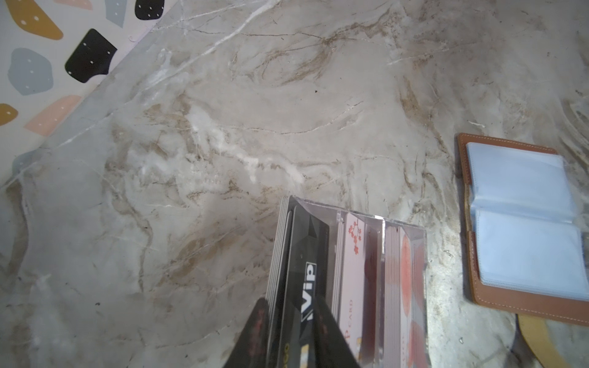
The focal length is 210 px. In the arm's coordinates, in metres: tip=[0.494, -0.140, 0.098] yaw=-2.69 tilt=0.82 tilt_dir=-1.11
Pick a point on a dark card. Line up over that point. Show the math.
Dark card: at (307, 274)
Where the gripper would land: (289, 311)
Gap right in the image: about 0.011 m
Gap up in the image: about 0.016 m
Image right, in the arm's axes = (cos(yaw), sin(yaw)) = (cos(-2.69), sin(-2.69)) = (-0.900, -0.436)
Image up, in the arm's axes = (-sin(yaw), cos(yaw)) = (0.436, -0.900)
Move = gap right * image right + gap up * image up = 0.011 * (-0.900, -0.436) + 0.016 * (0.436, -0.900) = (-0.003, -0.019) m
Target = tip + move = (0.494, -0.140) + (-0.003, -0.019) = (0.491, -0.159) m
Length of the move = sqrt((-0.003)^2 + (-0.019)^2) = 0.019 m
Lined up already (within 0.02 m)? 0.019 < 0.02, so yes
